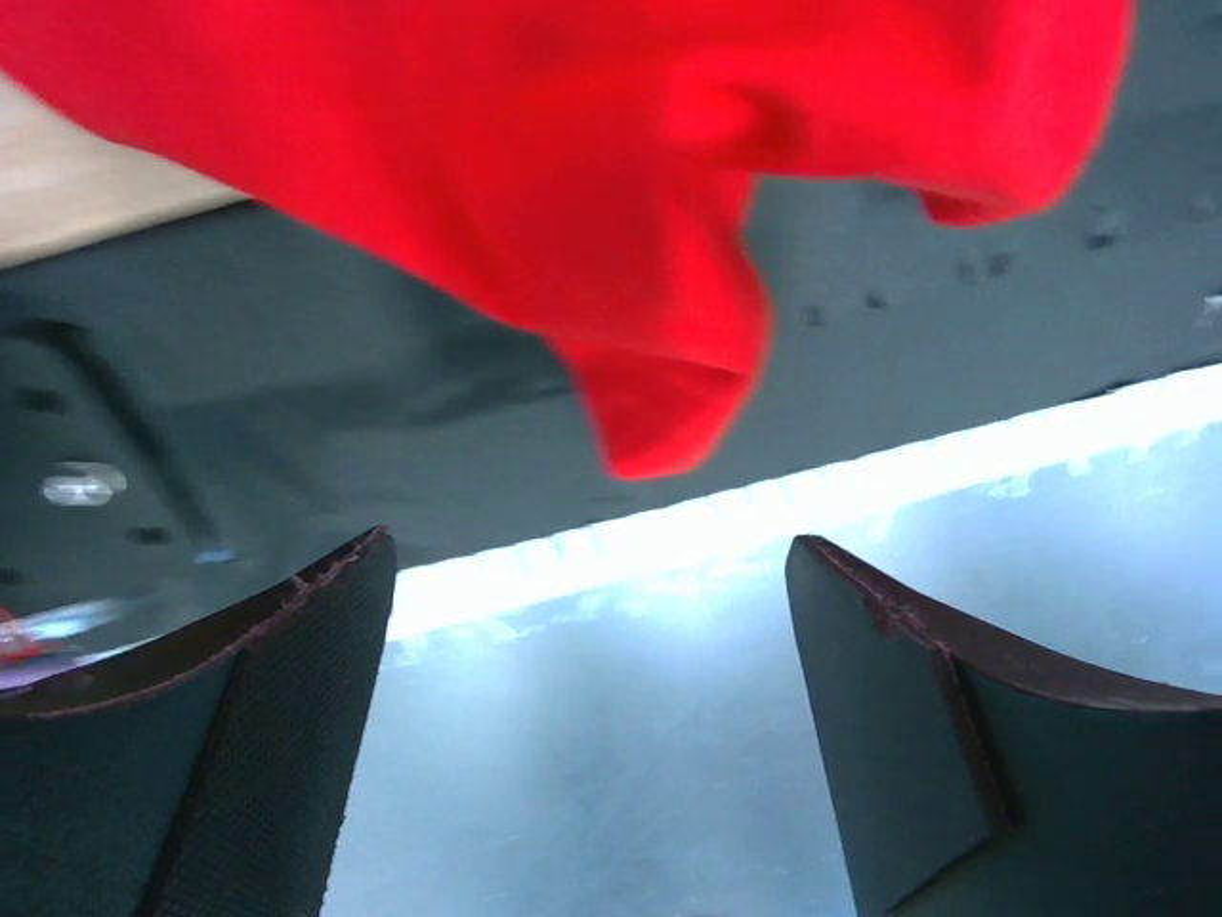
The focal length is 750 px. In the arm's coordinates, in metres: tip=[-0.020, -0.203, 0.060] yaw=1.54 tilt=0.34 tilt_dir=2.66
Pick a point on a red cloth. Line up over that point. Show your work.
Red cloth: pixel (548, 157)
Where the gripper would land: (567, 432)
Offset right in the picture: about -0.004 m
Offset up in the picture: about 0.069 m
Picture right, in the arm's axes = (cos(yaw), sin(yaw)) = (cos(1.54), sin(1.54)) = (0.031, 1.000)
Picture up, in the arm's axes = (-sin(yaw), cos(yaw)) = (-1.000, 0.031)
Move = offset right * picture right + offset up * picture up = -0.004 * (0.031, 1.000) + 0.069 * (-1.000, 0.031) = (-0.069, -0.002) m
Goal = tip + move = (-0.020, -0.203) + (-0.069, -0.002) = (-0.089, -0.205) m
Length of the move = sqrt((-0.069)^2 + (-0.002)^2) = 0.069 m
Lined up to begin with (within 0.02 m)? 0.069 >= 0.02, so no
